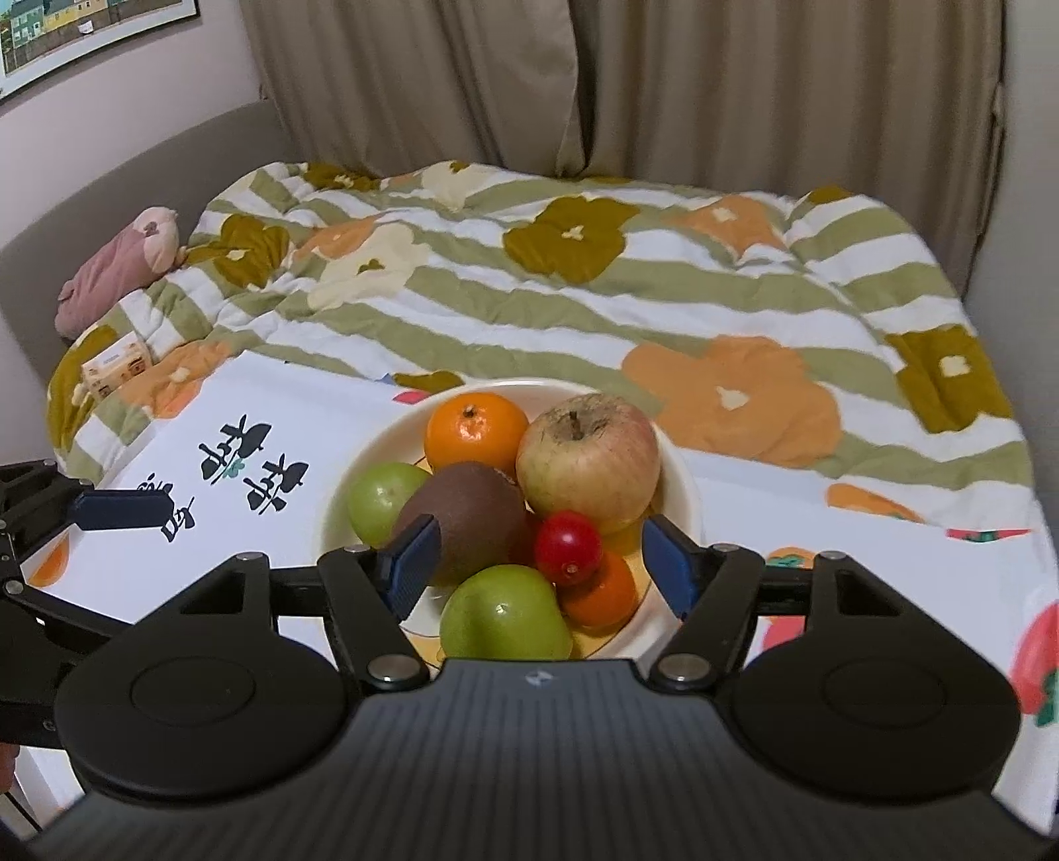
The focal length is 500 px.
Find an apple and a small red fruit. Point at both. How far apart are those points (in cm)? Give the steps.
Apple: pixel (590, 455), depth ≈ 21.9 cm
Small red fruit: pixel (568, 548), depth ≈ 19.2 cm
Gap in the image plane ≈ 3.7 cm
Depth gap = 21.9 - 19.2 = 2.7 cm
Total distance = √(gap in the image plane² + depth gap²) = √(3.7² + 2.7²) = 4.6 cm
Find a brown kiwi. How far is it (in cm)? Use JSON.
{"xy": [480, 509], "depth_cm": 20.5}
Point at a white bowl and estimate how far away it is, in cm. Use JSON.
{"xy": [652, 626], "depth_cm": 18.9}
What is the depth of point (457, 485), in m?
0.21
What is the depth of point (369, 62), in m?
1.15
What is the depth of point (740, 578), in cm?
8.1
